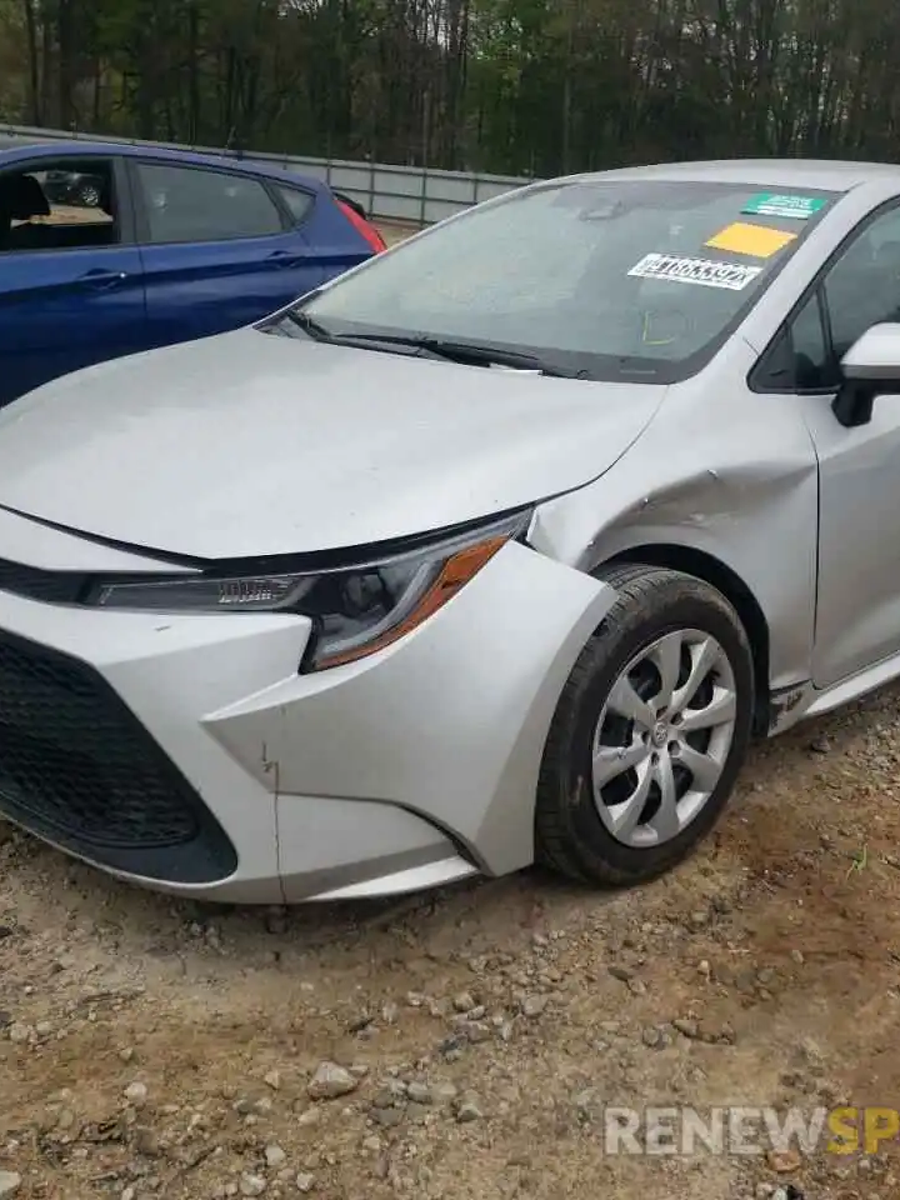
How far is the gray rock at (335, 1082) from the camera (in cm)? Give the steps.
Edge pixels: (309, 1080), (357, 1080)
Actual size ≈ 8.2 cm
Size in pixels = 357 - 309 = 48 px
Focal length ≈ 1310 px
Depth = focal length · actual size / size in pixels = 1310 · 8.2 / 48 = 223.8 cm
